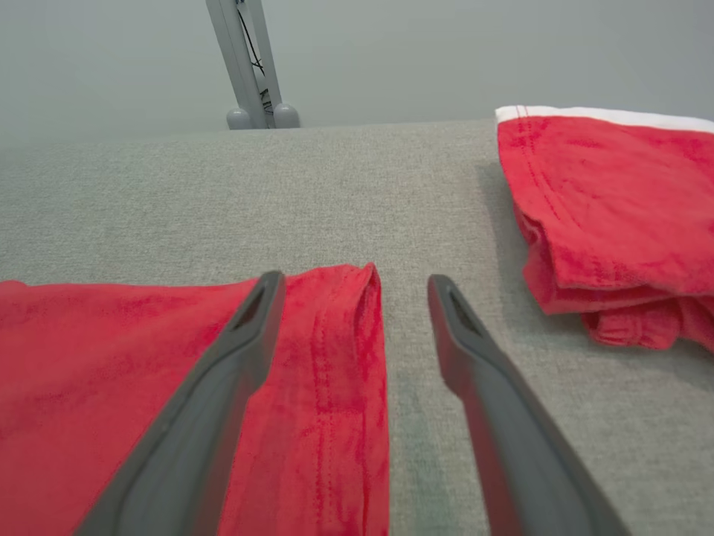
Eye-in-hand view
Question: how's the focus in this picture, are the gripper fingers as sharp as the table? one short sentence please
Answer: no, the gripper fingers are blurry while the table surface looks fairly sharp.

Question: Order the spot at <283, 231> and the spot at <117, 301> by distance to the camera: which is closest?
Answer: the spot at <117, 301>

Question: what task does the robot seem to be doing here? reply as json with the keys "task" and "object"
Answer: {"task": "probably folding or handling fabric", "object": "red cloth"}

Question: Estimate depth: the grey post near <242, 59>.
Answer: 533mm

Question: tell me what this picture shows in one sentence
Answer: two grey gripper fingers reach over a grey table with a red cloth spread out on the left and a bunched or folded red cloth with a white edge on the right.

